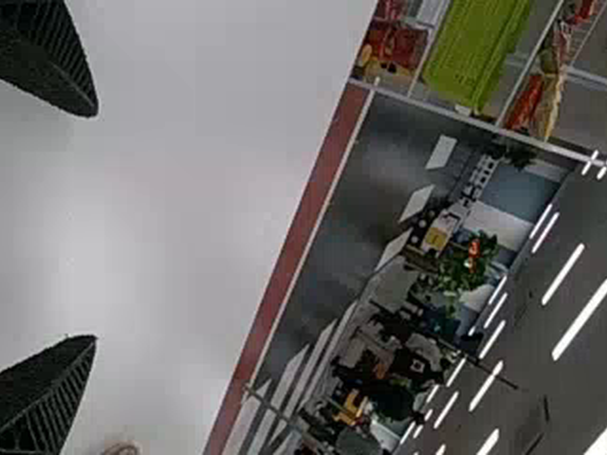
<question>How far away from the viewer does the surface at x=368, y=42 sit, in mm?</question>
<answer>1389</answer>
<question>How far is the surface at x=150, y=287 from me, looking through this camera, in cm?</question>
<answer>33.9</answer>
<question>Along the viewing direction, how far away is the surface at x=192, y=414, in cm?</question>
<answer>56.6</answer>
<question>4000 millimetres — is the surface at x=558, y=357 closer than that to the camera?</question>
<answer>No</answer>
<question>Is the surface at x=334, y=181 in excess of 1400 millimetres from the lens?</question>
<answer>Yes</answer>
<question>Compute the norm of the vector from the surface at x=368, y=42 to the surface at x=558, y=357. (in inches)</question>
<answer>216.4</answer>
